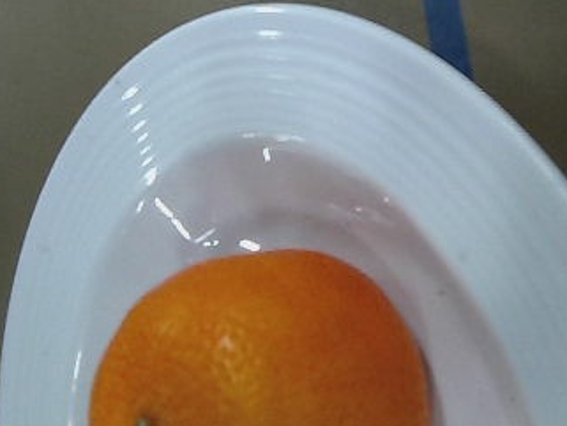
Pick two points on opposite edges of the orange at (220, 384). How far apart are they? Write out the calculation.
Physical span ≈ 7.1 cm
Opposite edges: (94, 384), (426, 384)
Apparent span = 426 - 94 = 332 px
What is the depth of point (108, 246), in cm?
23.2
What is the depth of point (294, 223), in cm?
20.0
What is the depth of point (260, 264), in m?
0.175
